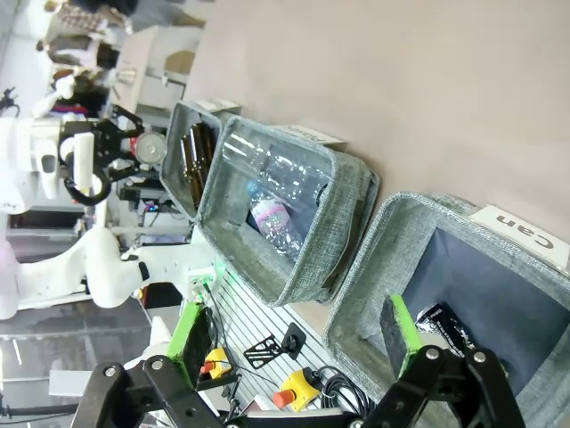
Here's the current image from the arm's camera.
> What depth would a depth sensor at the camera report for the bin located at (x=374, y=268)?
38.9 cm.
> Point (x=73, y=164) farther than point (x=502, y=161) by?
7.2 cm.
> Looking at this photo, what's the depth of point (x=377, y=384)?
33.2 cm.
